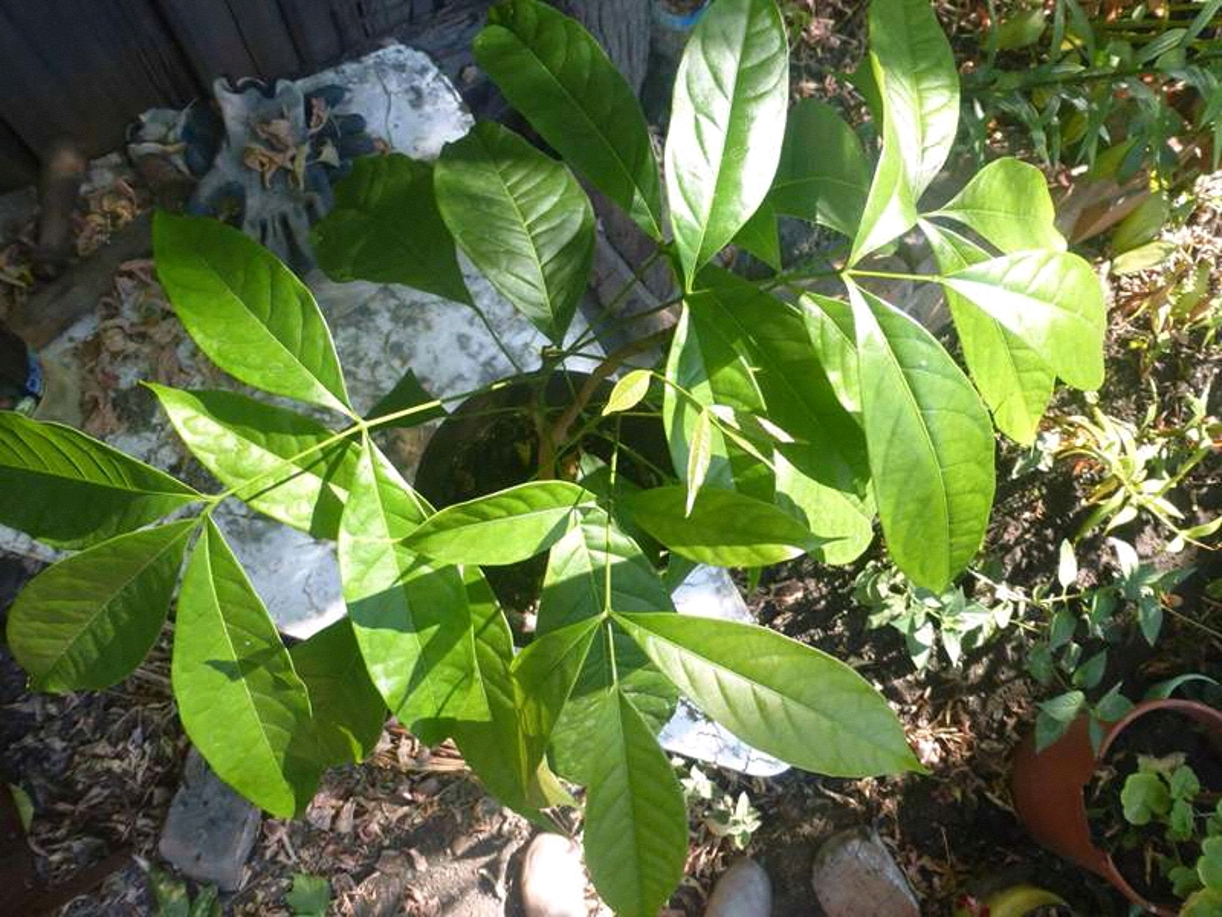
Question: width of the green plant seen at (720, 809)?
Answer: approximately 4.0 cm

Question: width of the green leaflet seen at (923, 445)?
Answer: approximately 5.1 cm

Question: width of the gray rock seen at (208, 829)?
Answer: approximately 7.1 cm

Question: Can u tell how long the green leaflet seen at (923, 445) is
Answer: approximately 12.1 cm

